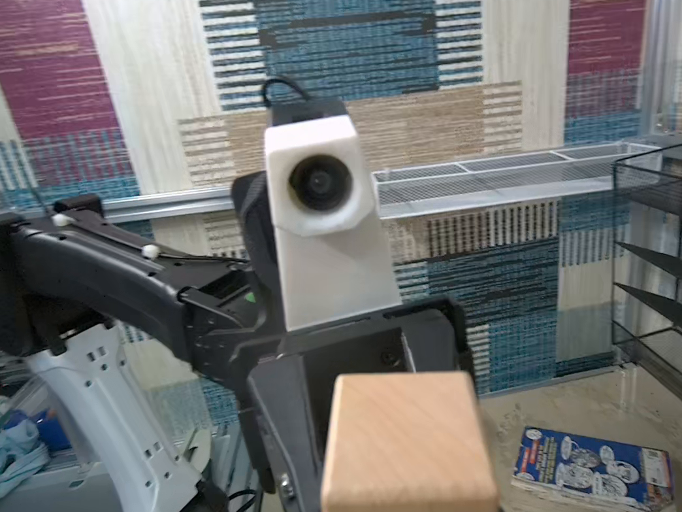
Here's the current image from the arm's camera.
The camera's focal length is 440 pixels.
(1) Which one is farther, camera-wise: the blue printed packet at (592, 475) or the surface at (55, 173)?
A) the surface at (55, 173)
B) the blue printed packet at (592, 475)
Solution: A
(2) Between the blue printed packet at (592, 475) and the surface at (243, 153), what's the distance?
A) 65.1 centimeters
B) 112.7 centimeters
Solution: A
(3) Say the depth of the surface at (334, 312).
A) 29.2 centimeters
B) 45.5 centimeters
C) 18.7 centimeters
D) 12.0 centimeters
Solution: C
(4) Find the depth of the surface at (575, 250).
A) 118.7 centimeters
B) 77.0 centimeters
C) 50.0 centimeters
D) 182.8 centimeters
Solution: B
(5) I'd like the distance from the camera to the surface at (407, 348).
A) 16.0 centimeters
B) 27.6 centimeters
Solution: A
